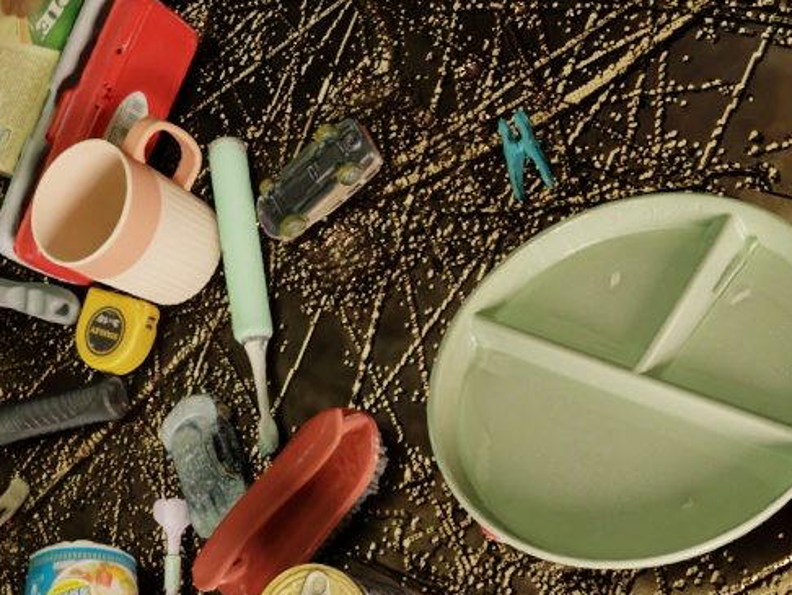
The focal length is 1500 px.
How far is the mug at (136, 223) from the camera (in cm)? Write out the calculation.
Endpoints: (149, 116), (149, 302)
Actual size ≈ 12.4 cm
Apparent size = 302 - 116 = 186 px
Distance from the camera = focal length · actual size / apparent size = 1500 · 12.4 / 186 = 100.0 cm
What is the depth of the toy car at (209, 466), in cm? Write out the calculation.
Endpoints: (184, 397), (226, 515)
Actual size ≈ 8.2 cm
Apparent size = √((226 - 184)² + (515 - 397)²) = 125 px
Distance from the camera = focal length · actual size / apparent size = 1500 · 8.2 / 125 = 98.4 cm
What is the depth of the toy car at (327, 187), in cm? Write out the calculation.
Endpoints: (367, 131), (265, 234)
Actual size ≈ 9.4 cm
Apparent size = √((367 - 265)² + (234 - 131)²) = 145 px
Distance from the camera = focal length · actual size / apparent size = 1500 · 9.4 / 145 = 97.2 cm
